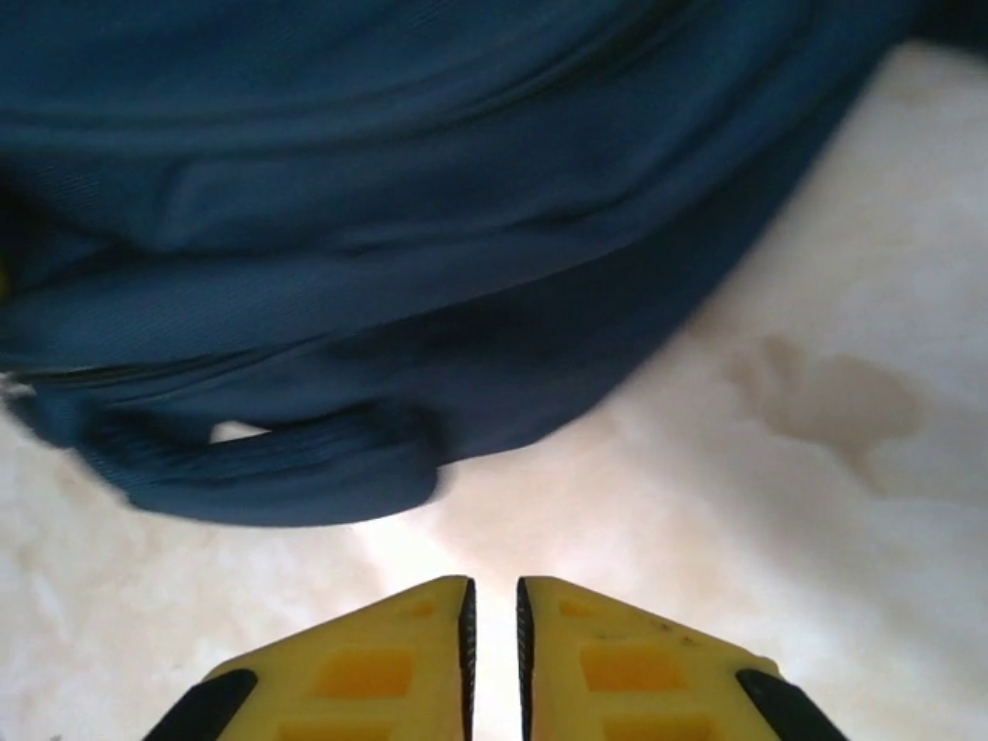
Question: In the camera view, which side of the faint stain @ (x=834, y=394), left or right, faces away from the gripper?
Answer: Right

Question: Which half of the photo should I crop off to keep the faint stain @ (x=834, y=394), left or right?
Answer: Left

